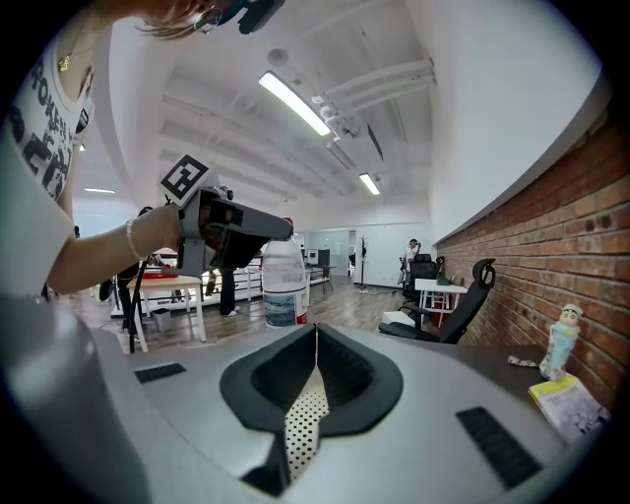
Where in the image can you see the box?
(301,422)

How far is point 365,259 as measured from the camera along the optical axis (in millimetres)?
5024

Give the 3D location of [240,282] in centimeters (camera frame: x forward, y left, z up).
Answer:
(327.5, 184.1, -69.8)

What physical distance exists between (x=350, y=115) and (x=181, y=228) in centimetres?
279.6

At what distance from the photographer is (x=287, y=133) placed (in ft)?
8.176

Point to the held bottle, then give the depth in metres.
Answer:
(284, 280), 0.189 metres

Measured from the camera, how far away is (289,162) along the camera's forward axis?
3.769m

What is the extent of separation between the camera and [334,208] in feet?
19.028

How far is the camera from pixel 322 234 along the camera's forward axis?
19.346 feet

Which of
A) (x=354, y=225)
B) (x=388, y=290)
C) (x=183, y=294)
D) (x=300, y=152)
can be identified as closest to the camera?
(x=183, y=294)

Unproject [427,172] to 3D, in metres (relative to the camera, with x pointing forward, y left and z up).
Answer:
(2.895, -2.691, 1.966)

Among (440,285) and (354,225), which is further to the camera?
(354,225)

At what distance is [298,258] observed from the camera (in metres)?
0.205

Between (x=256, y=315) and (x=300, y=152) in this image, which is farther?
(x=300, y=152)

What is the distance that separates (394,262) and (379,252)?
587mm

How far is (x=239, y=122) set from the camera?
2.074m

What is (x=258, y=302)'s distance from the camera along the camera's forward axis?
10.360 ft

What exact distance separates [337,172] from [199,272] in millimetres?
4667

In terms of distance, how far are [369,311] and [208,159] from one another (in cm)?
554.2
